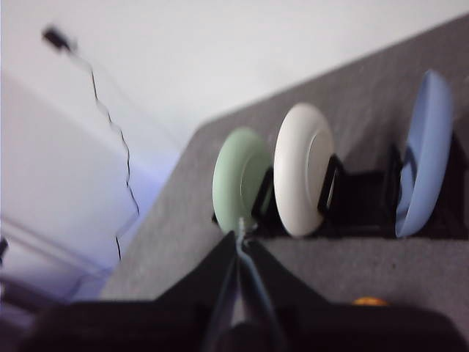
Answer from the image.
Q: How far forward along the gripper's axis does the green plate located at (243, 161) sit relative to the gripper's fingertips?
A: About 39.5 centimetres, forward only.
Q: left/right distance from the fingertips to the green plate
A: For the green plate: 0.6 centimetres right.
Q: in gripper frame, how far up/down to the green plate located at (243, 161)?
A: Move the gripper 10.2 centimetres down.
